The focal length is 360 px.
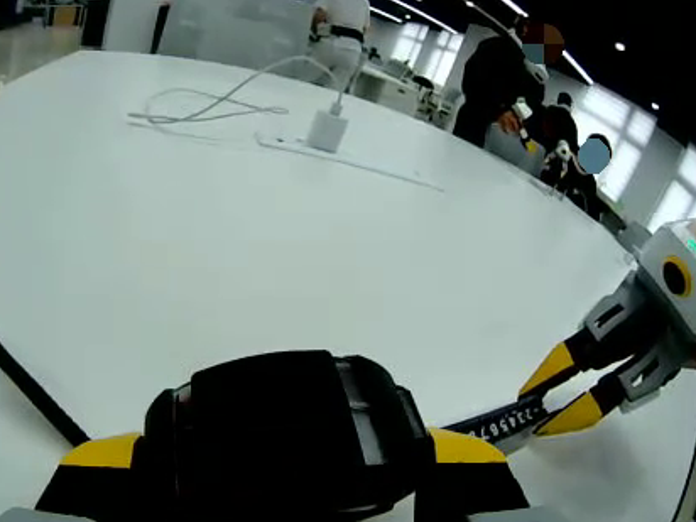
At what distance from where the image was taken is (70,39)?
2.944m

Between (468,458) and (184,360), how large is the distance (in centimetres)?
13.9

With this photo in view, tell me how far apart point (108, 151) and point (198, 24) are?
31.41 inches

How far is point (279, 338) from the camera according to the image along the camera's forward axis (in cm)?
20.0

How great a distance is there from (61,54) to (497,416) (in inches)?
187.39

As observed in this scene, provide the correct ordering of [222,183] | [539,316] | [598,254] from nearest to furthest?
[222,183], [539,316], [598,254]

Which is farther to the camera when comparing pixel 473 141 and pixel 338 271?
pixel 473 141

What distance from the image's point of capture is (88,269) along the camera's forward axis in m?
0.174

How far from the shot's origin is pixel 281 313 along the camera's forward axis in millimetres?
216

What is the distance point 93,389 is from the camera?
0.407 feet

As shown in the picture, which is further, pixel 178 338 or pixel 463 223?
pixel 463 223

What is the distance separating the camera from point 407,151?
2.263 ft

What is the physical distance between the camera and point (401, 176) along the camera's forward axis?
0.534m

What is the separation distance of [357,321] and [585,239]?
38.87 inches

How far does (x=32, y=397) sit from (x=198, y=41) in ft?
3.463

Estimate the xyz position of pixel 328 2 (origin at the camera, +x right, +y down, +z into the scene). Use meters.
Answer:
(-0.063, -1.880, 2.107)

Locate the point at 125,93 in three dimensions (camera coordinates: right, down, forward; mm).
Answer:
(-333, -267, 431)

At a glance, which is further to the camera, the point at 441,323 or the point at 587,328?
the point at 441,323

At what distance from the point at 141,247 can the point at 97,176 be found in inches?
4.30

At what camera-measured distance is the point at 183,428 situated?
0.071m

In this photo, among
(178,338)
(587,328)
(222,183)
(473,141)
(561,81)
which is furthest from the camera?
(561,81)

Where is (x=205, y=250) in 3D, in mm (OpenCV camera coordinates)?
(-98, -7, 232)

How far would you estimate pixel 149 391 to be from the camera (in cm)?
13.9
